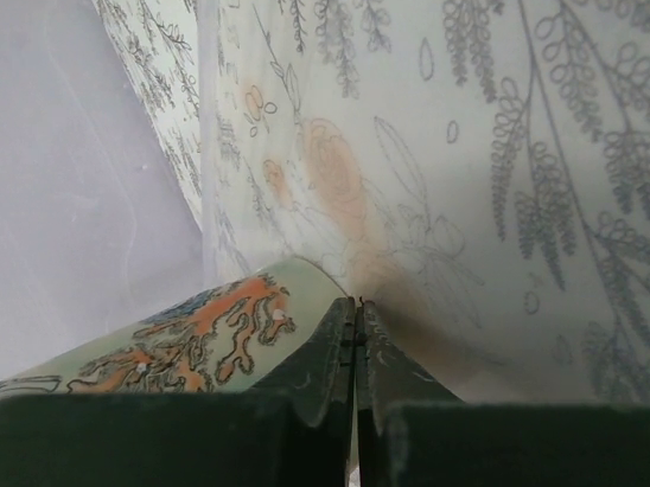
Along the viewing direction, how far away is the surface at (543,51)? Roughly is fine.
0.07 metres

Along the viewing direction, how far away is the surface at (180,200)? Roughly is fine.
0.30 metres

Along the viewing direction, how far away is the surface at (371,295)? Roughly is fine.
0.15 metres

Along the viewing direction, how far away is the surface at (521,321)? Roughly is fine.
0.10 metres

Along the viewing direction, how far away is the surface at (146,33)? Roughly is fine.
0.22 metres

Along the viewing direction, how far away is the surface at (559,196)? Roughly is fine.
0.08 metres

